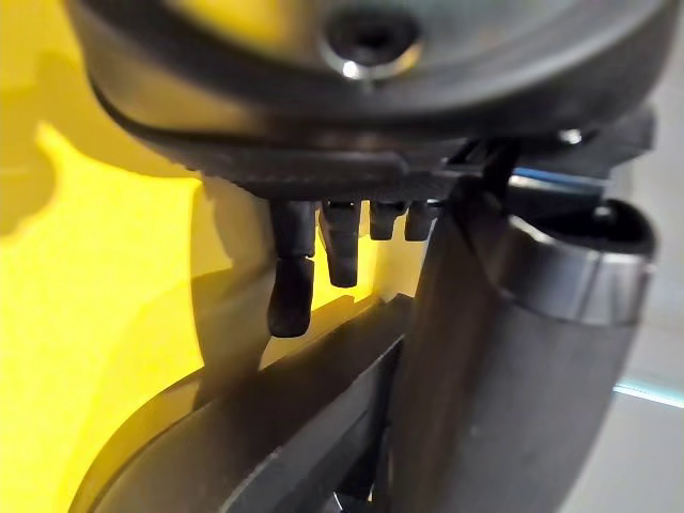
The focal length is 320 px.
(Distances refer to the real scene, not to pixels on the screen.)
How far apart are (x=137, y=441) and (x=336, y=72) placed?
113 millimetres

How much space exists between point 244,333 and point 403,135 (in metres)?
0.10

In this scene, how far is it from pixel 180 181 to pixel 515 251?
8.9 centimetres

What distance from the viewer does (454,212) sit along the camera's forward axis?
0.211 feet

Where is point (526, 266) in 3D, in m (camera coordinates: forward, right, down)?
(0.051, 0.027, -0.002)

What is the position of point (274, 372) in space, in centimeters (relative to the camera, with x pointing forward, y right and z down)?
(11.2, -2.9, 3.3)

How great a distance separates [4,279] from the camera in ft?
0.21

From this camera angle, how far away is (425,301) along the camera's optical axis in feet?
0.24

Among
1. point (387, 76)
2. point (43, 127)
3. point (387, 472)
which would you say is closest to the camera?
point (387, 76)

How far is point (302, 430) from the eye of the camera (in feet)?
0.30

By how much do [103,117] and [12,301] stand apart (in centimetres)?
4.5

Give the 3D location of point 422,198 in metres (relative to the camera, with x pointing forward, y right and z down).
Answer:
(0.079, 0.016, -0.019)

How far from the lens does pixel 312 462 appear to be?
0.10 metres

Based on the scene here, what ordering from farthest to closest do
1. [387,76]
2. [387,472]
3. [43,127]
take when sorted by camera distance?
[387,472], [43,127], [387,76]

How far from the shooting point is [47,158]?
0.219ft

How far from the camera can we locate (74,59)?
0.219ft

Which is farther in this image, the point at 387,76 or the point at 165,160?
the point at 165,160

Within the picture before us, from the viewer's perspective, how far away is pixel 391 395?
0.10 metres

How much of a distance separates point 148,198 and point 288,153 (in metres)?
0.06

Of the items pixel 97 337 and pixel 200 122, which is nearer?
pixel 200 122

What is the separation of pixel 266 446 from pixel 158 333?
4.6 cm

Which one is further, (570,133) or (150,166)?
(150,166)

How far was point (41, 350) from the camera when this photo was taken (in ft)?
0.24
